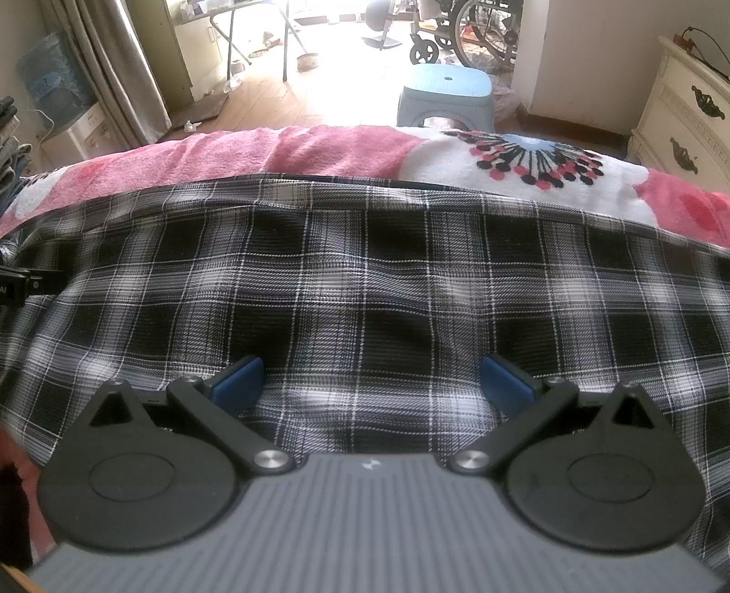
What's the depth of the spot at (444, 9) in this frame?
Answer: The distance between the lens and the spot at (444, 9) is 115.3 cm.
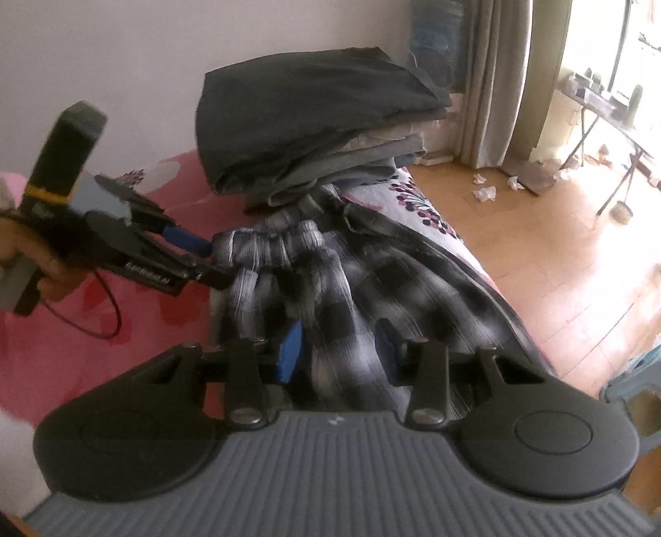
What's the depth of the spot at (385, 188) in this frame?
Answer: The distance between the lens and the spot at (385, 188) is 39.3 cm.
